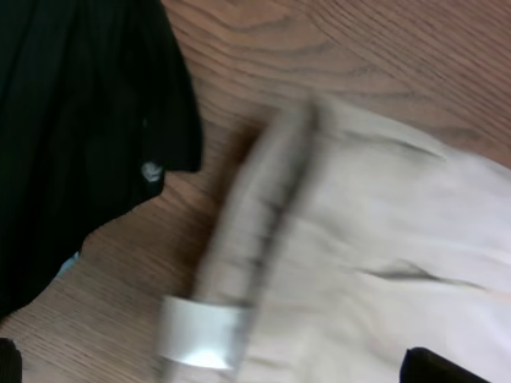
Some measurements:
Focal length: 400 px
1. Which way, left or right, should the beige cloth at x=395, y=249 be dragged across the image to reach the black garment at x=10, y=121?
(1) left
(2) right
1
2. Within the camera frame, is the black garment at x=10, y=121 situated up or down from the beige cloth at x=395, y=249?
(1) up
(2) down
1
